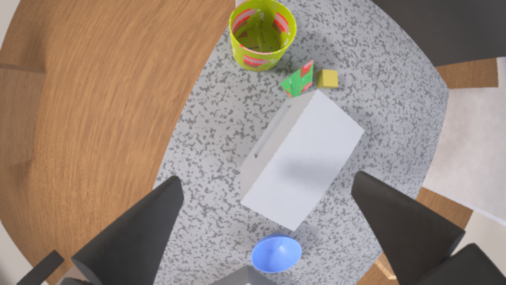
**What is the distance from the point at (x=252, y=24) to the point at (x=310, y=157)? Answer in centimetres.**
22.5 cm

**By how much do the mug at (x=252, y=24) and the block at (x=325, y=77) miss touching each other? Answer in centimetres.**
6.7 cm

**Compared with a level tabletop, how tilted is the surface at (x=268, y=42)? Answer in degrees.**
0°

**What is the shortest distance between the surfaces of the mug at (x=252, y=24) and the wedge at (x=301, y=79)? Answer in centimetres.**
2.9 cm

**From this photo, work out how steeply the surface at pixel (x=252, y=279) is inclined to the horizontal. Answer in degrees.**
90°

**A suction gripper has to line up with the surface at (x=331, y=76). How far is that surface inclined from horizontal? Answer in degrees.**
0°

